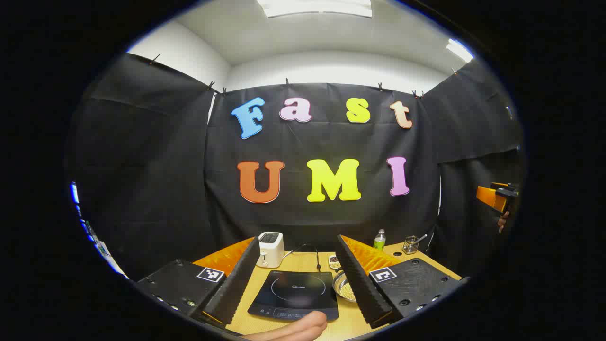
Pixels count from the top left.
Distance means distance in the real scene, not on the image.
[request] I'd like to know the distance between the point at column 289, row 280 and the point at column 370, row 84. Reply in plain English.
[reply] Measured in 3D, the distance from the point at column 289, row 280 to the point at column 370, row 84 is 66.3 inches.
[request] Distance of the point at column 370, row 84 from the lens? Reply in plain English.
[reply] Measured from the camera, the point at column 370, row 84 is 42.1 inches away.
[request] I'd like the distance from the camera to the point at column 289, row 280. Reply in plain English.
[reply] The distance between the lens and the point at column 289, row 280 is 17.8 inches.
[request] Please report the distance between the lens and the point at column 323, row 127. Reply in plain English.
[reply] The range from the camera to the point at column 323, row 127 is 38.0 inches.
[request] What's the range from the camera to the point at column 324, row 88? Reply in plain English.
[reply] Measured from the camera, the point at column 324, row 88 is 39.6 inches away.
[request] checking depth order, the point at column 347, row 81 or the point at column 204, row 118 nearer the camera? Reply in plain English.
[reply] Between the point at column 347, row 81 and the point at column 204, row 118, the one that comes first in depth is the point at column 204, row 118.
